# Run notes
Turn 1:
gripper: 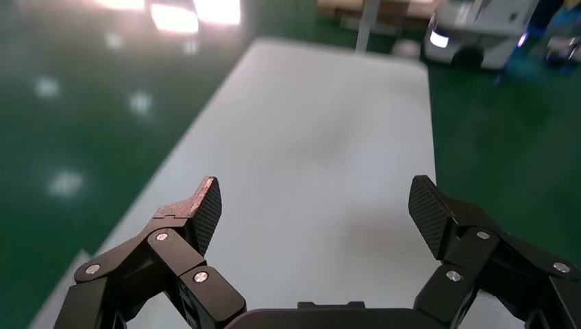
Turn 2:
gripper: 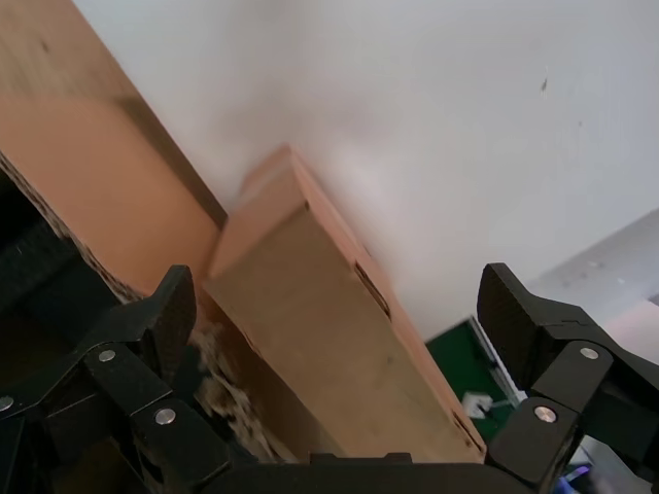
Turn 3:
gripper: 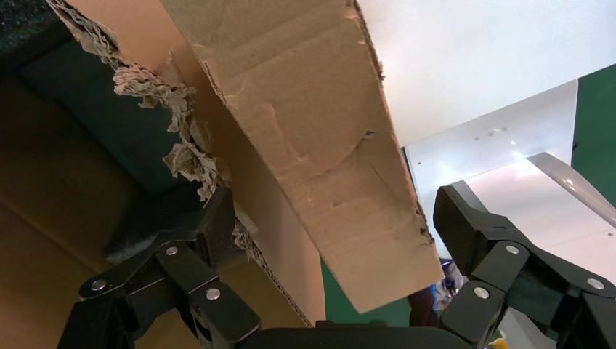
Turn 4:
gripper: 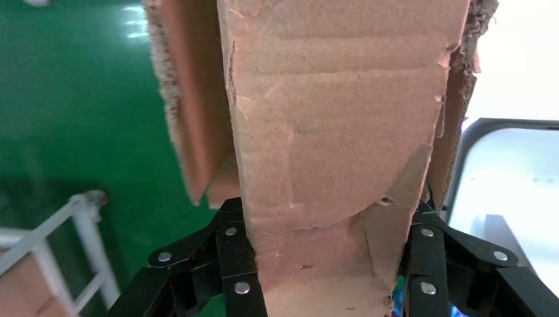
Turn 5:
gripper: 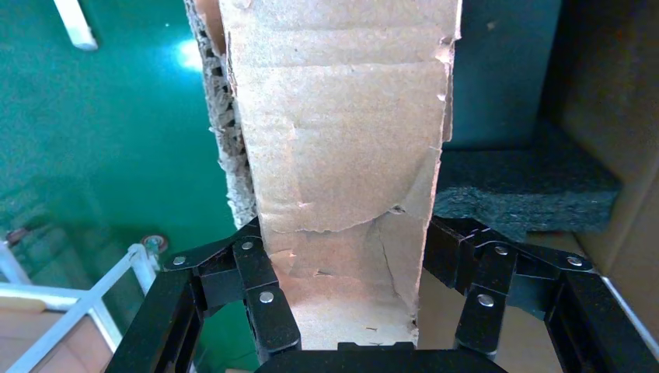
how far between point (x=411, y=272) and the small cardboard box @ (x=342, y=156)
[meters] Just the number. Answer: 0.052
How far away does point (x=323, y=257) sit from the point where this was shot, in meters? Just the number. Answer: 0.124
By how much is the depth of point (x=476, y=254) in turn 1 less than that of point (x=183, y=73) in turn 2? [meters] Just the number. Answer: 0.249
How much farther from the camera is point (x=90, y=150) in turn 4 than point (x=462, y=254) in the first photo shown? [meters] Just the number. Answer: 1.357
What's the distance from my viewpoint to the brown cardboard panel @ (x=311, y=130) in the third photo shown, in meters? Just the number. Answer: 0.118
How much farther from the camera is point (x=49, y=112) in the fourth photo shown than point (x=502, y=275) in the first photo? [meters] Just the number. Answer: 1.305
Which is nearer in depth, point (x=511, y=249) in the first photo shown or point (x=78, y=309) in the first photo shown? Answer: point (x=78, y=309) in the first photo shown
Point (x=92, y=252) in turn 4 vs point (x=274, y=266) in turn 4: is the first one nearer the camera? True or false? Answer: false
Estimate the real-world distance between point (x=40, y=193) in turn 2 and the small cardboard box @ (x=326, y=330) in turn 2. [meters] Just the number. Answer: 0.140
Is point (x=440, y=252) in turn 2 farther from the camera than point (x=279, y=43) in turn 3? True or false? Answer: true
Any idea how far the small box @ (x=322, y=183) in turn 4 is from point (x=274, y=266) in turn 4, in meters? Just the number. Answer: 0.036
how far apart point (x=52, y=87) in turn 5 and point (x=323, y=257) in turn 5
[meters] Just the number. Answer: 1.371
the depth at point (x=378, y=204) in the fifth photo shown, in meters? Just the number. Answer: 0.113
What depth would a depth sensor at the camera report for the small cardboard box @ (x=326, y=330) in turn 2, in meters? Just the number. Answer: 0.183
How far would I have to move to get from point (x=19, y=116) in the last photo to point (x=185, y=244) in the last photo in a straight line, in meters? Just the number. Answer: 0.718
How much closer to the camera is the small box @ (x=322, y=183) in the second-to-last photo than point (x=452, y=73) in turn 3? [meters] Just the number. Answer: 0.248
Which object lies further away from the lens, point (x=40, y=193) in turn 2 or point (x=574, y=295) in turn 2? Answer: point (x=574, y=295) in turn 2
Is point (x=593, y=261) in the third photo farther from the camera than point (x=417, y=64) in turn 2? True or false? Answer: true
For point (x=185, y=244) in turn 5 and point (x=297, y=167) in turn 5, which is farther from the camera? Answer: point (x=185, y=244) in turn 5
